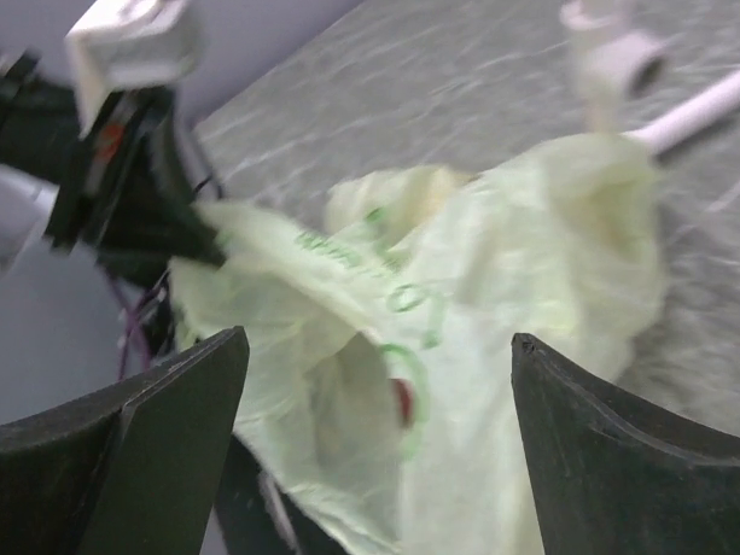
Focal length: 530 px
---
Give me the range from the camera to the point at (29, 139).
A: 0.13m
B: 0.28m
B
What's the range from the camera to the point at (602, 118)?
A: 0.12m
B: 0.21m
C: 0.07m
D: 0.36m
D
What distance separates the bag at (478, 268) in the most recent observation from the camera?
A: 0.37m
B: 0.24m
B
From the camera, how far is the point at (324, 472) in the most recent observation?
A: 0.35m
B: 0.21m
A
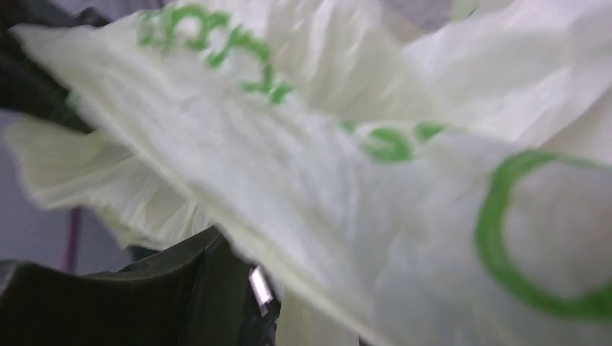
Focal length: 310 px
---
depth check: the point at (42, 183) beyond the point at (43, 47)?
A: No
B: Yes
B
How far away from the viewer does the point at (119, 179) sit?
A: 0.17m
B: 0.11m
A
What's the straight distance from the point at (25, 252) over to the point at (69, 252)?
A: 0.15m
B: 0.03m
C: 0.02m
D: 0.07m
D
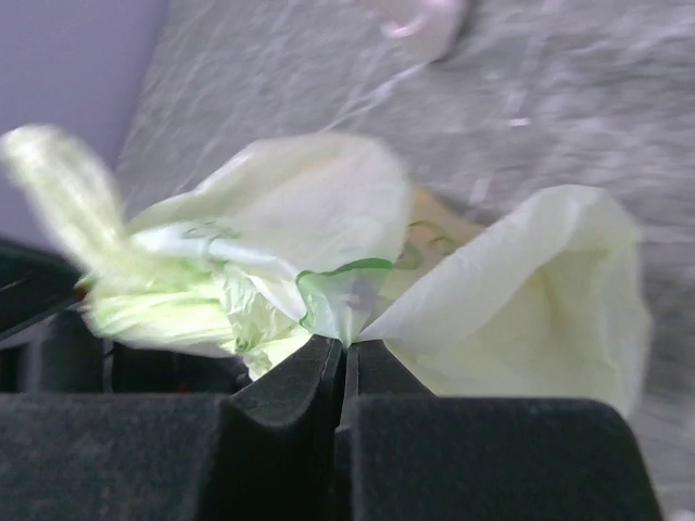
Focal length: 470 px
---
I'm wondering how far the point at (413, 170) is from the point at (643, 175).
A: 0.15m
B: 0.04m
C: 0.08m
A
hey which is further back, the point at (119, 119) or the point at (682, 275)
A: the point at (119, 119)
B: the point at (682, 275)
A
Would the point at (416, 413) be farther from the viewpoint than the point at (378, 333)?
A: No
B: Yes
A
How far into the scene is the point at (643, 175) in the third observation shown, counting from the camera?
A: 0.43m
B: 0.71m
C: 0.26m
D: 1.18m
C
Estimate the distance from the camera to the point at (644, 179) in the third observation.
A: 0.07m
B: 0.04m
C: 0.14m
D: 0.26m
D
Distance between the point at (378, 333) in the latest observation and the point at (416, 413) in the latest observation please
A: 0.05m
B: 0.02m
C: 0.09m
C
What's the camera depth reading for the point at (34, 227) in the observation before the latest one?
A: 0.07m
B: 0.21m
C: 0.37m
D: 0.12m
C
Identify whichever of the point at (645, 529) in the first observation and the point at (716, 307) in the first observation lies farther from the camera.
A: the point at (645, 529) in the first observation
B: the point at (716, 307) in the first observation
B
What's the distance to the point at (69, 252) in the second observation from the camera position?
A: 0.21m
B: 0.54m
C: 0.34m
C
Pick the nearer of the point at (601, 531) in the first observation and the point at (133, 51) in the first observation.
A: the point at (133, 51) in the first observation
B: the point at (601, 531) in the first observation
B
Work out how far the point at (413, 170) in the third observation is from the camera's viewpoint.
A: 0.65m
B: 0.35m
B
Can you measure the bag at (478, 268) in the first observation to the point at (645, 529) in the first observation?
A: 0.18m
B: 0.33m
A
